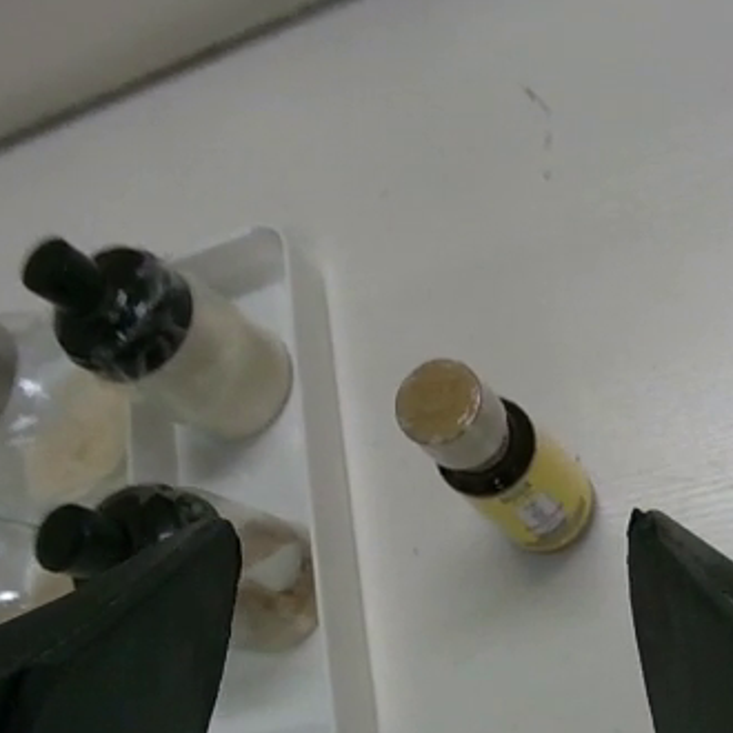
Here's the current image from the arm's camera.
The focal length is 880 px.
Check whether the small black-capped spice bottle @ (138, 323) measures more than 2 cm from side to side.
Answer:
Yes
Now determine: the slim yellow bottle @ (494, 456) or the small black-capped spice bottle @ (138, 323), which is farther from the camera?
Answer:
The small black-capped spice bottle
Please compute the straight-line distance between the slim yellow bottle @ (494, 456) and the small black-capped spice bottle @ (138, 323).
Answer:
About 17 cm
